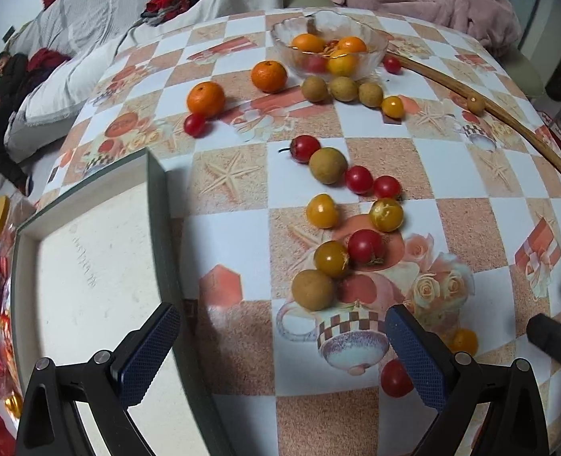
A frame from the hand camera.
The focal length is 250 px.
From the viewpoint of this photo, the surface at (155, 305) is 15 cm away.
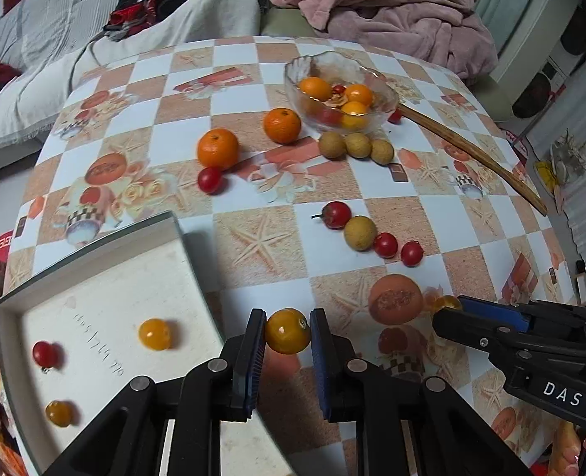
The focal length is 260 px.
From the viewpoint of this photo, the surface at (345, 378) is 7 cm away.
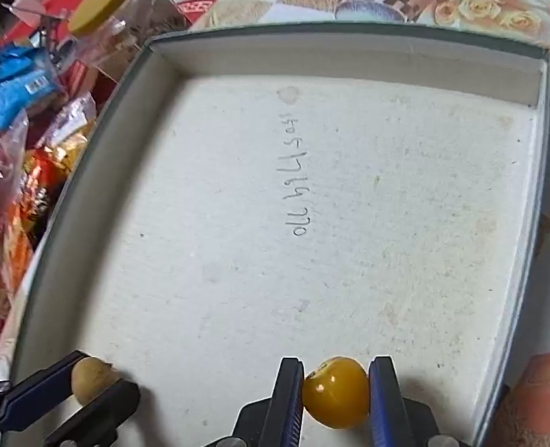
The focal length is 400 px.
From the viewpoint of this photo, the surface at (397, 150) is 16 cm away.
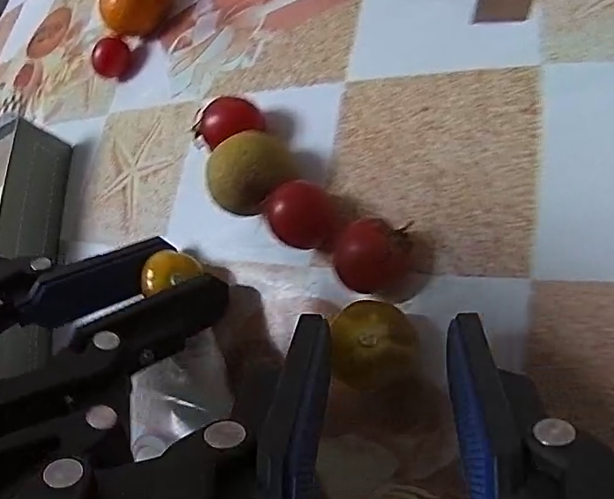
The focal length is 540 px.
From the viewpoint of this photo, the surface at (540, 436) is 7 cm away.
